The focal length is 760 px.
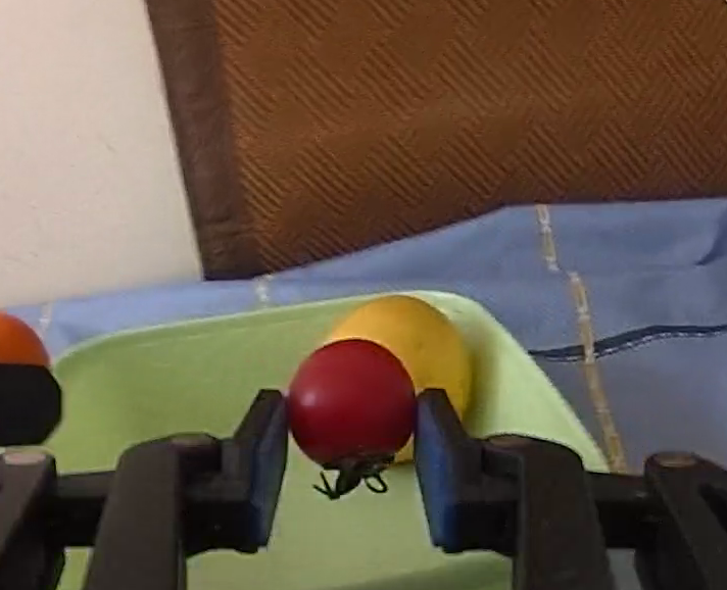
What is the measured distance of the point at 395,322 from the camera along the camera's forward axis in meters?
0.261

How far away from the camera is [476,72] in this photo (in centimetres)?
37.9

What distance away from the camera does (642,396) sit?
295mm

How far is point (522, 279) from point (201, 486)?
312mm

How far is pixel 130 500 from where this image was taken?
0.083 meters

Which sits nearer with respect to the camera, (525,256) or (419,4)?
(419,4)

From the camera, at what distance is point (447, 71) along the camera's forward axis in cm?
38.0

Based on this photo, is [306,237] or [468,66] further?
[306,237]

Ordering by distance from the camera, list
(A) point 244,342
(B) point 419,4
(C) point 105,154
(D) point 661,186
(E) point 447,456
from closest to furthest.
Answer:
1. (E) point 447,456
2. (A) point 244,342
3. (B) point 419,4
4. (D) point 661,186
5. (C) point 105,154

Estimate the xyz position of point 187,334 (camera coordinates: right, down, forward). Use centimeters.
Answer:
(-7.2, 1.7, 30.6)

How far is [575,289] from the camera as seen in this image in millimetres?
352

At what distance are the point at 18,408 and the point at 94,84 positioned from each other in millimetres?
316

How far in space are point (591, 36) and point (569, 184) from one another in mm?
81

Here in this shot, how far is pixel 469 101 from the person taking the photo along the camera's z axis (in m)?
0.385

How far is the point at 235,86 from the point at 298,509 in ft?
0.752

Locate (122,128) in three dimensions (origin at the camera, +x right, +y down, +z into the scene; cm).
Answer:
(-14.1, -9.6, 42.3)

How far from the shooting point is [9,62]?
1.348ft
